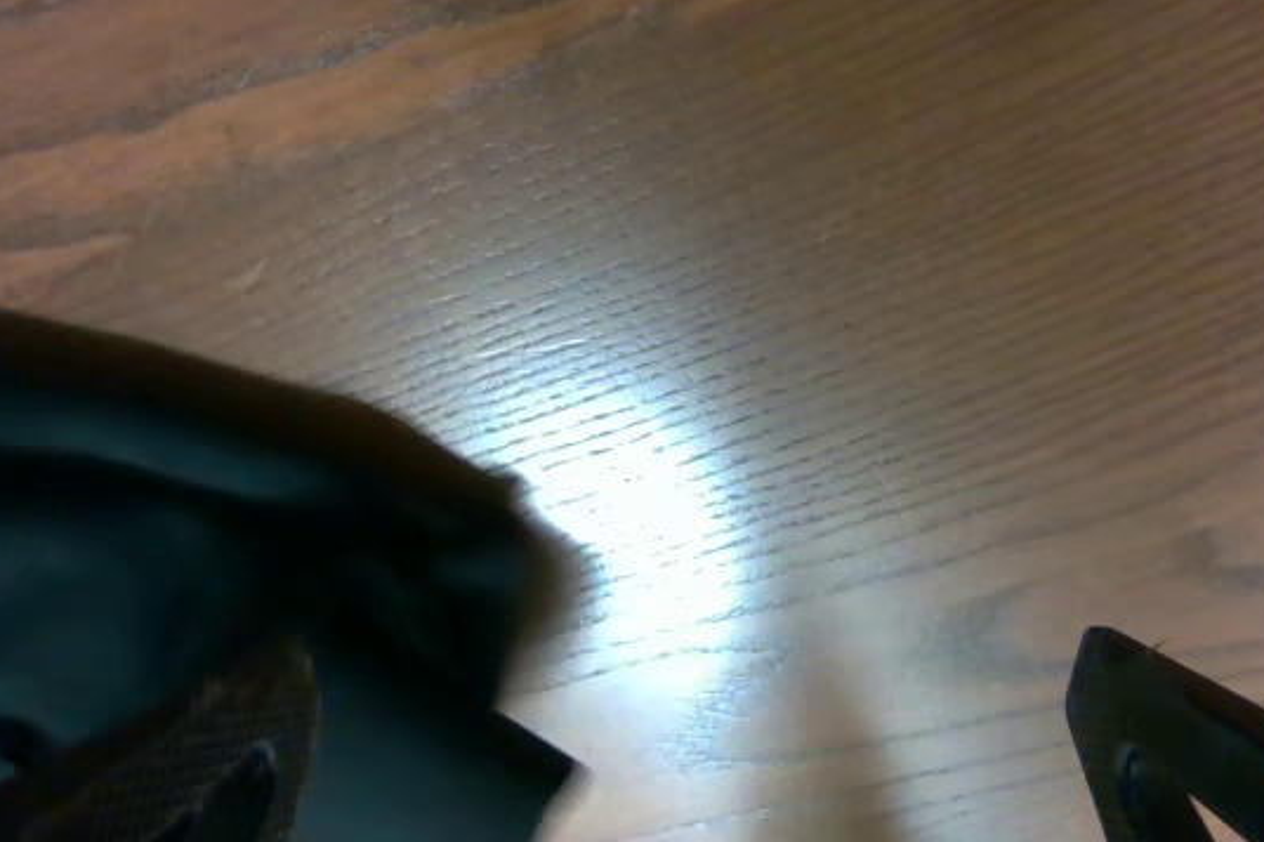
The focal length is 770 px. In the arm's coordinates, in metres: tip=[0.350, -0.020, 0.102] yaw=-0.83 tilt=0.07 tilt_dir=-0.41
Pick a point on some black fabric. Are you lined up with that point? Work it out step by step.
Black fabric: pixel (192, 510)
Spot straight below the gripper: (660, 378)
Offset right in the image ≈ -0.126 m
Offset up in the image ≈ -0.034 m
Image right, in the arm's axes = (cos(yaw), sin(yaw)) = (cos(-0.83), sin(-0.83)) = (0.675, -0.738)
Image up, in the arm's axes = (-sin(yaw), cos(yaw)) = (0.738, 0.675)
Move = offset right × image right + offset up × image up = -0.126 × (0.675, -0.738) + (-0.034) × (0.738, 0.675) = (-0.110, 0.070) m
New position = tip + move = (0.350, -0.020) + (-0.110, 0.070) = (0.240, 0.050) m
Distance to move = √((-0.110)² + 0.070²) = 0.130 m
Lined up (within 0.02 m)? 0.130 ≥ 0.02, so no
